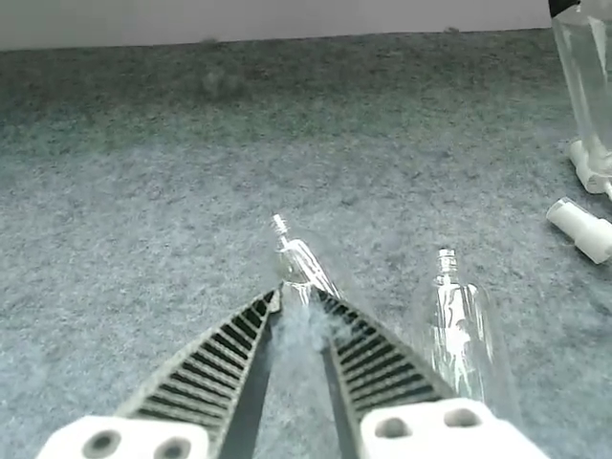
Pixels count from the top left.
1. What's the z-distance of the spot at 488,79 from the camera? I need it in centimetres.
about 39.1cm
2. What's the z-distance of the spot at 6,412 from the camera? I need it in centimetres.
about 20.5cm
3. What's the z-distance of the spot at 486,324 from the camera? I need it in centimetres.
about 23.6cm
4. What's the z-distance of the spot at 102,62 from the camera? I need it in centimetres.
about 40.4cm
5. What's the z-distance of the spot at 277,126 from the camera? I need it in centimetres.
about 34.6cm
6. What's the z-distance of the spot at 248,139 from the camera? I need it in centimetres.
about 33.6cm
